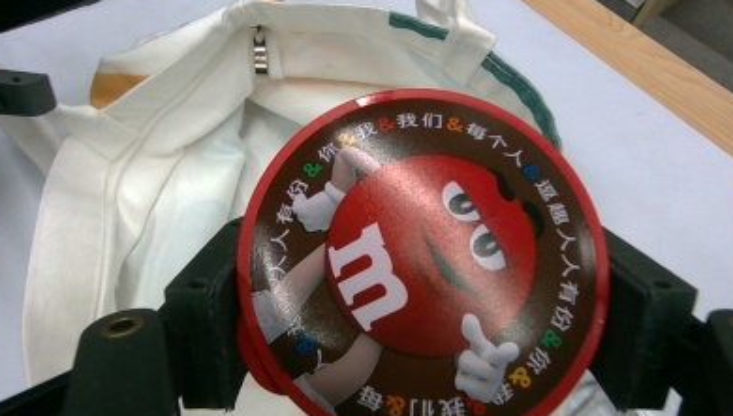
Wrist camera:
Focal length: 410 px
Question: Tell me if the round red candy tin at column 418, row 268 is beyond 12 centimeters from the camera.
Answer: no

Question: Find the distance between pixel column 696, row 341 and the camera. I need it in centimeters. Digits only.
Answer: 6.5

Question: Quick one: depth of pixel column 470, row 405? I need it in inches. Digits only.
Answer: 2.6

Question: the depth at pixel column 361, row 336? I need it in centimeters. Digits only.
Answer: 7.1

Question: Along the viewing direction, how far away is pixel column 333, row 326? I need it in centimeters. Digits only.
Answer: 7.1

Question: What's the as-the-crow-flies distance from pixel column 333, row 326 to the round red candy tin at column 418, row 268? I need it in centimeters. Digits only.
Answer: 1.8

